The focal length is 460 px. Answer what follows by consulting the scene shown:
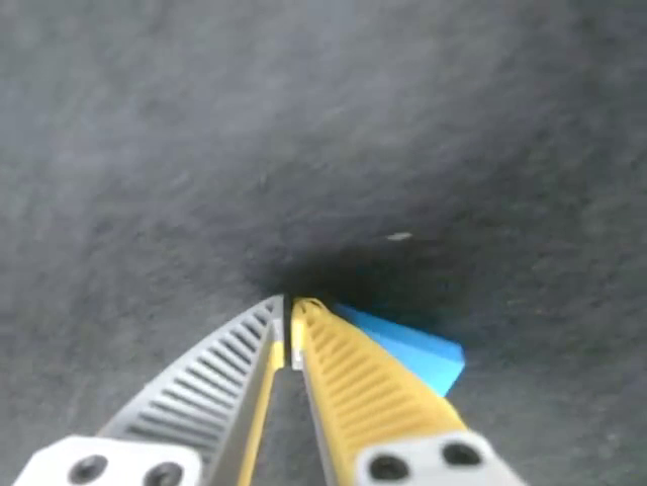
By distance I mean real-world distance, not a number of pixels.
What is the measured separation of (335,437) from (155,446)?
0.032 meters

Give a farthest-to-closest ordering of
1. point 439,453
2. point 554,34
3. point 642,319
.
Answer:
point 642,319 → point 554,34 → point 439,453

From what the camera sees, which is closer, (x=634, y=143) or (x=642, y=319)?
(x=634, y=143)

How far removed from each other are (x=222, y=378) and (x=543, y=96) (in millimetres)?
92

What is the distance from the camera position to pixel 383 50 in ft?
0.344

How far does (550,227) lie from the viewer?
11.5 centimetres

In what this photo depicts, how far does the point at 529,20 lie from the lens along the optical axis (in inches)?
3.73

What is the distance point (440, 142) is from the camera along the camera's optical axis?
0.375ft

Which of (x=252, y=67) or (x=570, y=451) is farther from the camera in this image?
(x=570, y=451)

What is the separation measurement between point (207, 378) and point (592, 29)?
0.339ft

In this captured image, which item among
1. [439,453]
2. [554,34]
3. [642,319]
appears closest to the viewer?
[439,453]

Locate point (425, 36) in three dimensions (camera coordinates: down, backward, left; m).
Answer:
(-0.044, -0.102, -0.025)

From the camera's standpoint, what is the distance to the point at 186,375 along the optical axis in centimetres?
9.4

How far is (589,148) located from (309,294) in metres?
0.081

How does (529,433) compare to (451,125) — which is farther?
(529,433)

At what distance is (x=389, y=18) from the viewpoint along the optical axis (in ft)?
0.332

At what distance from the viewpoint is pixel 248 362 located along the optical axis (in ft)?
0.330

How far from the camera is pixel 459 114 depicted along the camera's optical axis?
0.110 metres

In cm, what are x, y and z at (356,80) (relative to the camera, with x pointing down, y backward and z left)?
(-3.7, -10.9, -1.0)

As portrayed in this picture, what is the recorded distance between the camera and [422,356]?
0.124m

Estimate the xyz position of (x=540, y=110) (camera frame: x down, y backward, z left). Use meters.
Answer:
(-0.028, -0.104, -0.051)

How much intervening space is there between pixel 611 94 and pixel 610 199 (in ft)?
0.082
